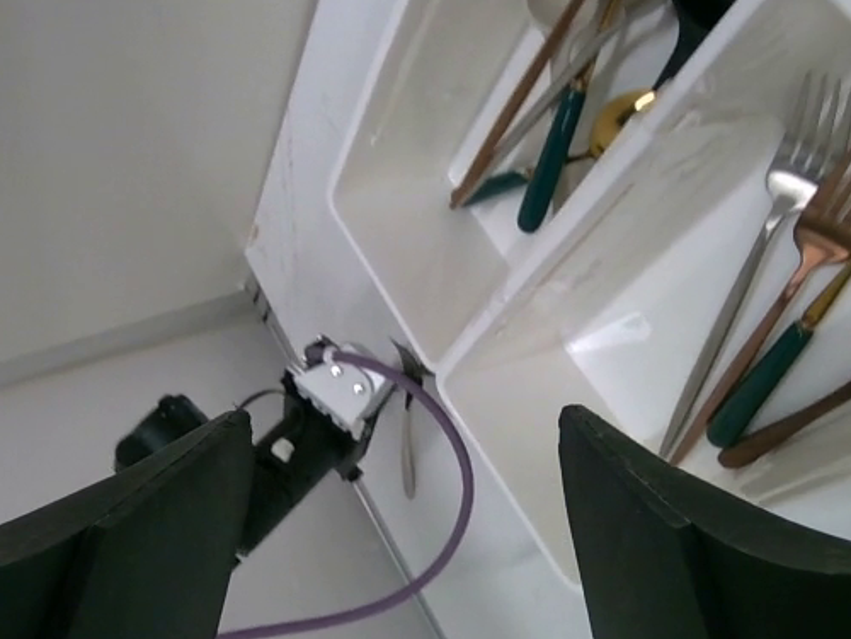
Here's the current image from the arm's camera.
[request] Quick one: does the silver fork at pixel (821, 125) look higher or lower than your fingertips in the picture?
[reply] higher
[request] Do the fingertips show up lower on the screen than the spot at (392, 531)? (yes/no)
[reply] no
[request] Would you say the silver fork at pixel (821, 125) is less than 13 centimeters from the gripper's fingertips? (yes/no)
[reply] no
